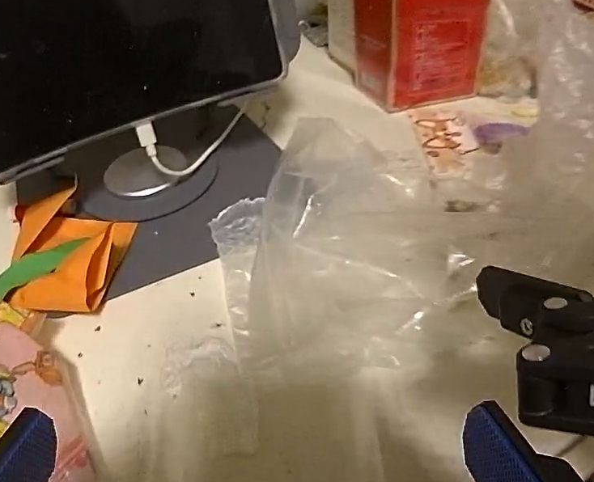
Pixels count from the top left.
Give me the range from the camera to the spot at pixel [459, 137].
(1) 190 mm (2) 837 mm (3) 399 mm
3
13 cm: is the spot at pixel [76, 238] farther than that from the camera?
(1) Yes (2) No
1
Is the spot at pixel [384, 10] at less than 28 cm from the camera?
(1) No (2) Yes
1
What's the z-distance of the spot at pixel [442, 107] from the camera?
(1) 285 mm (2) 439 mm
2
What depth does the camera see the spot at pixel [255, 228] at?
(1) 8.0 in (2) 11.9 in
2
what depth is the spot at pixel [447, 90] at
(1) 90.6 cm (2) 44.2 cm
2
